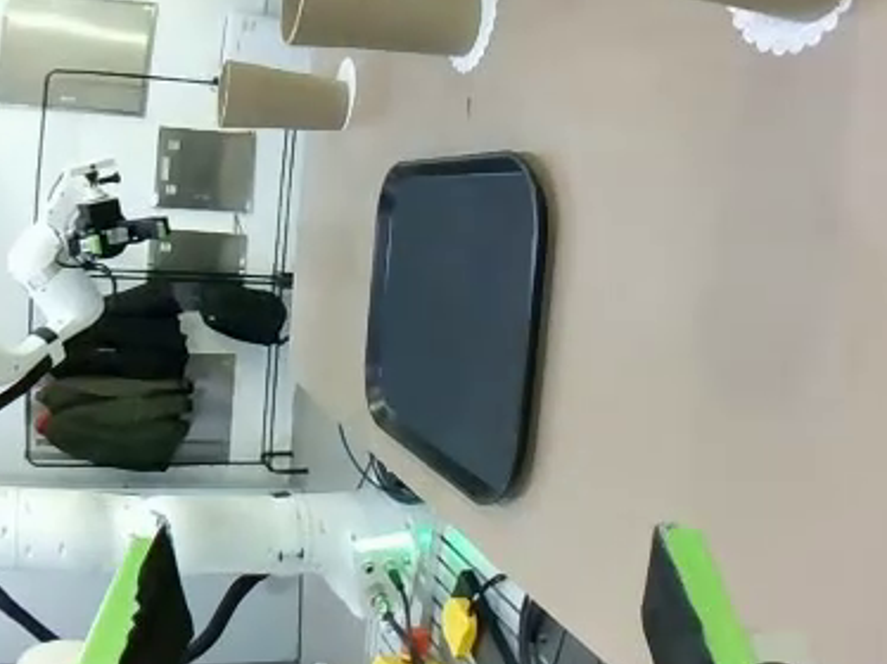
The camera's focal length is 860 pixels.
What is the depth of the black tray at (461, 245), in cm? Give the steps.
True size ~ 26.5 cm
Opposite edges: (443, 475), (467, 158)
Size in the image = sqrt((467 - 443)**2 + (475 - 158)**2) = 318 px
Distance = focal length * true size / size in the image = 860 * 26.5 / 318 = 71.7 cm
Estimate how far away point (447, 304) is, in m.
0.740
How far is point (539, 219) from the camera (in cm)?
57.5
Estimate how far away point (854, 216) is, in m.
0.332
